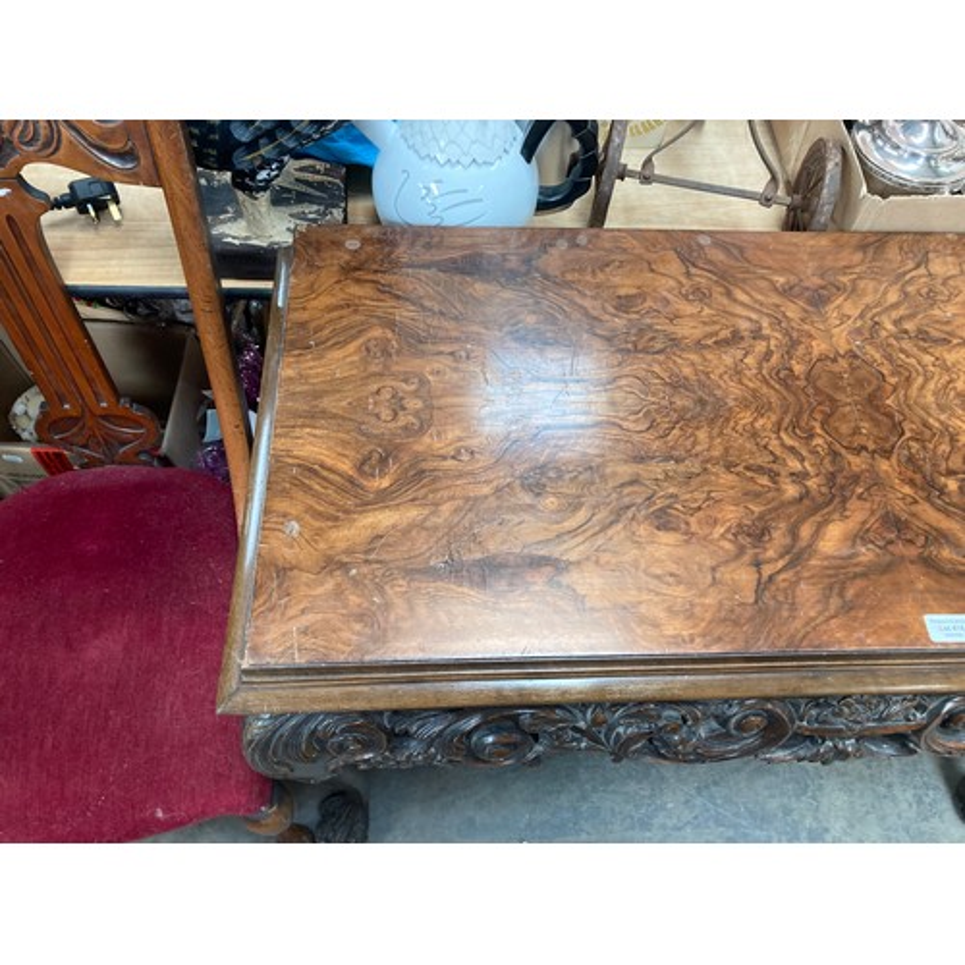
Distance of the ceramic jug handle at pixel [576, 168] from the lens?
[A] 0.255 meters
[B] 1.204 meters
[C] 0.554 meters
B
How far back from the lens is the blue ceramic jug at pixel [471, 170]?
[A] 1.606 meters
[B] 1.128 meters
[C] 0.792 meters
B
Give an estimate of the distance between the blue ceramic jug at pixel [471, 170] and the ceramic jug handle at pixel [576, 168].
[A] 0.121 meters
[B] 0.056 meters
A
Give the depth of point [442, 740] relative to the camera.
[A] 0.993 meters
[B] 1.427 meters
A
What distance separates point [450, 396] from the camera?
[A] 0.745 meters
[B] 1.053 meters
B
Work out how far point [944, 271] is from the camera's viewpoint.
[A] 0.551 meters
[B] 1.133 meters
B
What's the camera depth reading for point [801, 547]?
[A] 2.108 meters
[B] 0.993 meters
B
